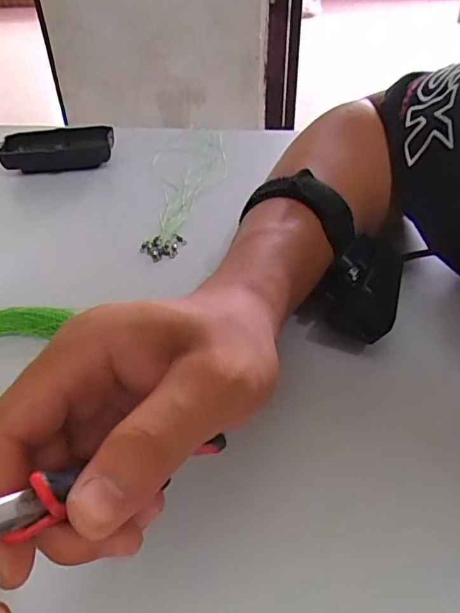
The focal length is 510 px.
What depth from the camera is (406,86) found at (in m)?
0.350

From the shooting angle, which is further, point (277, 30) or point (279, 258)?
point (277, 30)

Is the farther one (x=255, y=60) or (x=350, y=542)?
(x=255, y=60)

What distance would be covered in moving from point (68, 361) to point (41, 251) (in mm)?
398

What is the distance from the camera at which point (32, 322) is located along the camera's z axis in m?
0.320

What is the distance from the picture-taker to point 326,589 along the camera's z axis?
0.779 ft

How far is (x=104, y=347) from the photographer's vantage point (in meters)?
0.166

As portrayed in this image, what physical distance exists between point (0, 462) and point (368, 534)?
183mm

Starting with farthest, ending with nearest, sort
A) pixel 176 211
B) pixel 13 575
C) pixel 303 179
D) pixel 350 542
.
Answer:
pixel 176 211, pixel 303 179, pixel 350 542, pixel 13 575

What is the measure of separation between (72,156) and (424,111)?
1.091 ft

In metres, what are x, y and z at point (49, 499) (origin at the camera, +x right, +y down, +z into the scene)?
(-0.051, 0.054, 0.136)

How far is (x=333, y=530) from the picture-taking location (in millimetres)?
251

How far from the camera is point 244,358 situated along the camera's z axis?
0.583 ft

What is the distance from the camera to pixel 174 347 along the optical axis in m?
0.176

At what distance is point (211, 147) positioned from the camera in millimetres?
530

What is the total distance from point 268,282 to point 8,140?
409 mm

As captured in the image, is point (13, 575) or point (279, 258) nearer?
point (13, 575)

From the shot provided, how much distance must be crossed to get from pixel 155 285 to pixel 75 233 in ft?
0.646

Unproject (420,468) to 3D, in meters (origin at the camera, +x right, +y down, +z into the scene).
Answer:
(0.095, 0.082, 0.259)

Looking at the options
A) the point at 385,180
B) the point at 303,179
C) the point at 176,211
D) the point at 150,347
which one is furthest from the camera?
the point at 176,211

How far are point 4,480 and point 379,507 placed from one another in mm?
185

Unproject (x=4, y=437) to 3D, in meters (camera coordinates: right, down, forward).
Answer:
(-0.070, 0.041, 0.149)

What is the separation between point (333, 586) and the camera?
0.781ft
